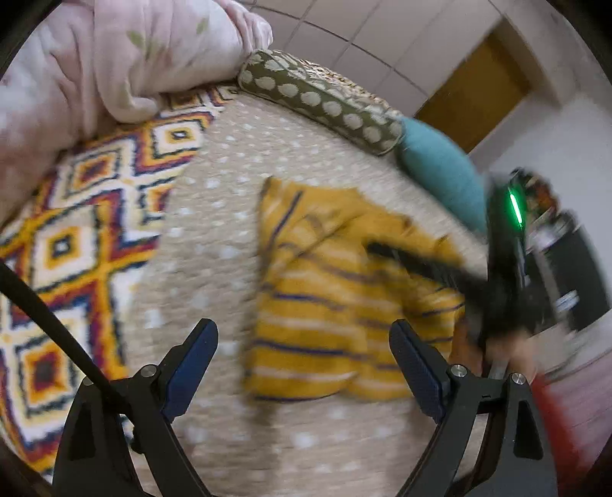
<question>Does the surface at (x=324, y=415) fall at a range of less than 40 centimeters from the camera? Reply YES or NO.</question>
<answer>YES.</answer>
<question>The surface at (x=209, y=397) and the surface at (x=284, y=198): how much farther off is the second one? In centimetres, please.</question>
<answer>11.2 centimeters.</answer>
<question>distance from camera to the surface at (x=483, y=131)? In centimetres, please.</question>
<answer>210.5 centimeters.</answer>
